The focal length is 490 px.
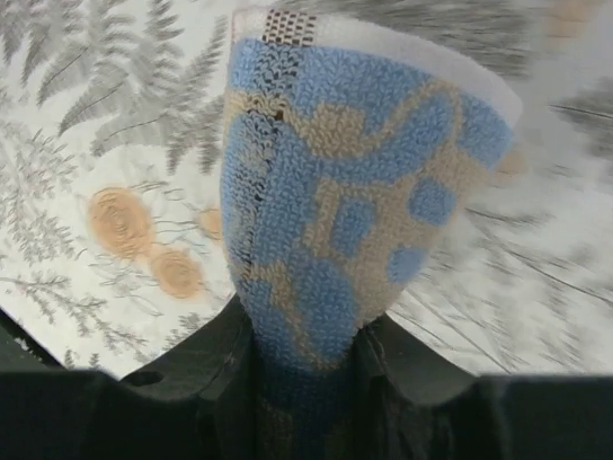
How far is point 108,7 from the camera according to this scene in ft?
0.734

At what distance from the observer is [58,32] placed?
0.772ft

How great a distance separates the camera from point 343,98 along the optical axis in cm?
8.9

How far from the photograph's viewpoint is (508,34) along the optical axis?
0.183 m

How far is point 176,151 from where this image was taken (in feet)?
0.782

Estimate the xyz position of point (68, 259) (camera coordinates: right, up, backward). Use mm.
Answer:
(-137, -17, -280)

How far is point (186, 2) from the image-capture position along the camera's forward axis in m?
0.213

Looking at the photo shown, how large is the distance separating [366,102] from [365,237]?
0.027 meters

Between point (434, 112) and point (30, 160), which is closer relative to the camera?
point (434, 112)

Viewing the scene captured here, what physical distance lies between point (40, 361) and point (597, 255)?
32.2 centimetres

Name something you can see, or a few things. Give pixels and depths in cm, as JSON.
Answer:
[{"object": "towel", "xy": [345, 198], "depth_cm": 9.6}]

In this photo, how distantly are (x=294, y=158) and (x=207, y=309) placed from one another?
7.33 inches

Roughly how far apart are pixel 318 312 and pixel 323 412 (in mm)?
23

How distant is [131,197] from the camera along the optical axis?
254 millimetres

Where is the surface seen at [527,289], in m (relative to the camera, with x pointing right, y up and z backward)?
(0.096, -0.026, -0.211)

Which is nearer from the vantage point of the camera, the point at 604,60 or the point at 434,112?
the point at 434,112

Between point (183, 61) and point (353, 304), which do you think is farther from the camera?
point (183, 61)

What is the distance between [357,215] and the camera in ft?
0.319
